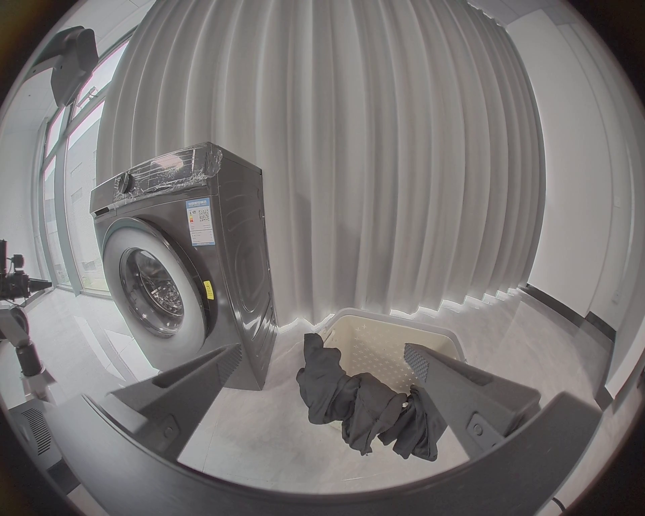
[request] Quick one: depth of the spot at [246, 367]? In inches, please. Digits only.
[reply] 19.8
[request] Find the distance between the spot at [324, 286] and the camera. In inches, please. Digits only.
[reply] 36.8
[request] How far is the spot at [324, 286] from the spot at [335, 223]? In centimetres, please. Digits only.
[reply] 33.7
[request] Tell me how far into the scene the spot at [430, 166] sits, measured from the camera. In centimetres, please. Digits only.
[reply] 73.4
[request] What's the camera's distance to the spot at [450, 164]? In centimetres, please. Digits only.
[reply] 73.6
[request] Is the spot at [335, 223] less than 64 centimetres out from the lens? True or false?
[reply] False.
